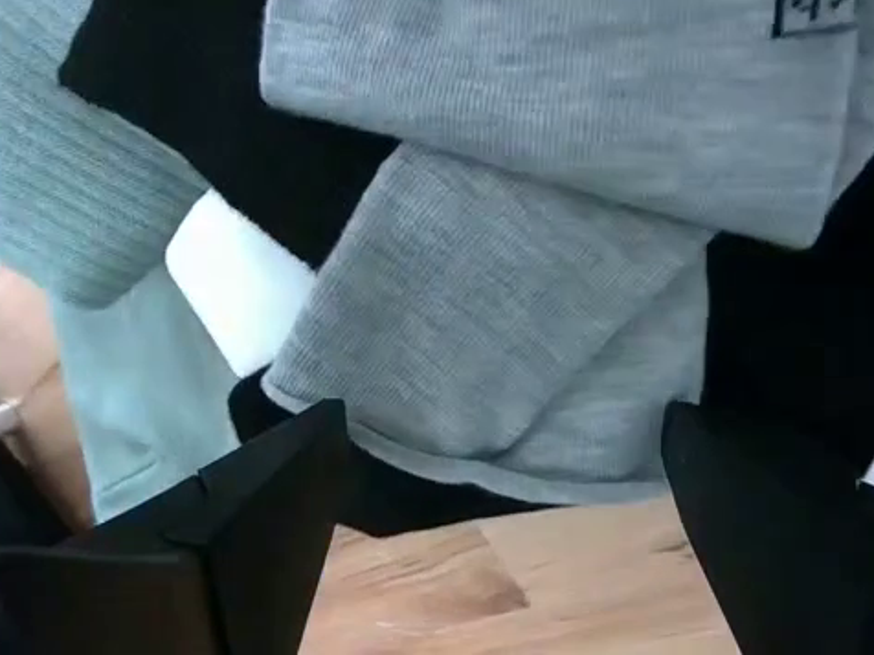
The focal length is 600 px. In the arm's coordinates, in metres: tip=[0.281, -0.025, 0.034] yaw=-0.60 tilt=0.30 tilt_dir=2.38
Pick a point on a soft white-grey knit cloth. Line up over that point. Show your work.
Soft white-grey knit cloth: pixel (502, 323)
Where the gripper would land: (504, 427)
Offset right in the picture ≈ -0.001 m
Offset up in the picture ≈ 0.021 m
Picture right, in the arm's axes = (cos(yaw), sin(yaw)) = (cos(-0.60), sin(-0.60)) = (0.825, -0.565)
Picture up, in the arm's axes = (-sin(yaw), cos(yaw)) = (0.565, 0.825)
Move = offset right × picture right + offset up × picture up = -0.001 × (0.825, -0.565) + 0.021 × (0.565, 0.825) = (0.011, 0.018) m
New position = tip + move = (0.281, -0.025) + (0.011, 0.018) = (0.292, -0.007) m
Length of the move = √(0.011² + 0.018²) = 0.021 m
Lined up to begin with (within 0.02 m)? 0.021 ≥ 0.02, so no
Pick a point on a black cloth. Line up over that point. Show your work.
Black cloth: pixel (162, 57)
Where the gripper would land: (504, 427)
Offset right in the picture ≈ -0.065 m
Offset up in the picture ≈ 0.067 m
Picture right, in the arm's axes = (cos(yaw), sin(yaw)) = (cos(-0.60), sin(-0.60)) = (0.825, -0.565)
Picture up, in the arm's axes = (-sin(yaw), cos(yaw)) = (0.565, 0.825)
Move = offset right × picture right + offset up × picture up = -0.065 × (0.825, -0.565) + 0.067 × (0.565, 0.825) = (-0.016, 0.092) m
New position = tip + move = (0.281, -0.025) + (-0.016, 0.092) = (0.265, 0.067) m
Length of the move = √((-0.016)² + 0.092²) = 0.093 m
Lined up to begin with (within 0.02 m)? 0.093 ≥ 0.02, so no
